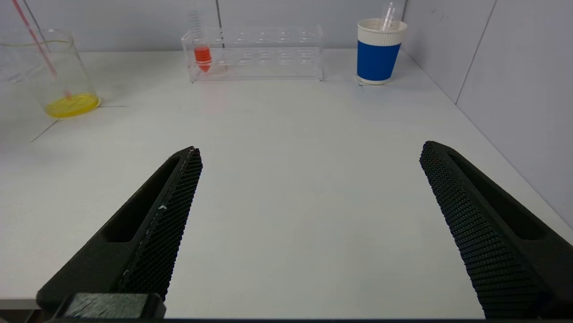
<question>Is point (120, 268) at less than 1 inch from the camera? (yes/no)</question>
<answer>no</answer>
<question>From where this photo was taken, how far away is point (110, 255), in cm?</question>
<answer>The range from the camera to point (110, 255) is 7.4 centimetres.</answer>
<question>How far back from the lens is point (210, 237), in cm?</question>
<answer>Measured from the camera, point (210, 237) is 25.9 centimetres away.</answer>
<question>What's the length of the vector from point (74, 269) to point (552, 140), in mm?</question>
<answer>The Euclidean distance from point (74, 269) to point (552, 140) measures 377 millimetres.</answer>
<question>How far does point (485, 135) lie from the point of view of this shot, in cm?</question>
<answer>In camera coordinates, point (485, 135) has a depth of 37.8 centimetres.</answer>
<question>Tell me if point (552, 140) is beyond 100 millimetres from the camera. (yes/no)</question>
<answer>yes</answer>
